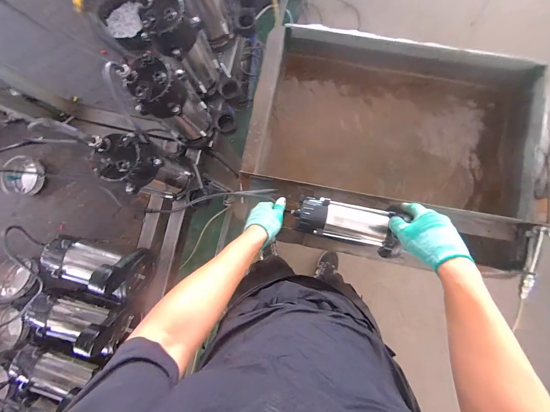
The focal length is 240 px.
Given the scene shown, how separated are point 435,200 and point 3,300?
1181 mm

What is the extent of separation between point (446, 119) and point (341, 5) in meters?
1.098

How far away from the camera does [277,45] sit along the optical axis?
25.68 inches

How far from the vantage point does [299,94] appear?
29.05 inches

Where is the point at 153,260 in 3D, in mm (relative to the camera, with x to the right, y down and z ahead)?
(-318, 143, 630)

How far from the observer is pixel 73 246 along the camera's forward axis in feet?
1.835

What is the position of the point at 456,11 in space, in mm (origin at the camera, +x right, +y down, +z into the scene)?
(1060, -1133, 1406)

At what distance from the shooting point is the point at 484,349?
314 mm

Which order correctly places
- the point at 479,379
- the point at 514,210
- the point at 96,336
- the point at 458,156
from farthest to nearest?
the point at 458,156, the point at 514,210, the point at 96,336, the point at 479,379

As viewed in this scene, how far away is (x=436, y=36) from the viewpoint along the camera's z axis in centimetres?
152.7

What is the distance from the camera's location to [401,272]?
1.268 meters

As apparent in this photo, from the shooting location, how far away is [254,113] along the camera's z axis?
64.3 centimetres

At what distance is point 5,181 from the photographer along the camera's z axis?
63.3 cm

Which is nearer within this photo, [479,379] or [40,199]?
[479,379]

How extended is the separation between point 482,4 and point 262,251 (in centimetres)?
185.4

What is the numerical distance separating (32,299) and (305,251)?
109.1 cm

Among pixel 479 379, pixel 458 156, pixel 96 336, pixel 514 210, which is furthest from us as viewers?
pixel 458 156

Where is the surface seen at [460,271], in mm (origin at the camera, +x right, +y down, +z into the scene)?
(269, 94, 349)

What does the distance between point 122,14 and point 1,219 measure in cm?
65.0

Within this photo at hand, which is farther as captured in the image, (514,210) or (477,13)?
(477,13)

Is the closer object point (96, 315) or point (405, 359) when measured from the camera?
point (96, 315)

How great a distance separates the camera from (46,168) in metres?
0.676

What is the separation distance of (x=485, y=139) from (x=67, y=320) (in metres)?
1.239
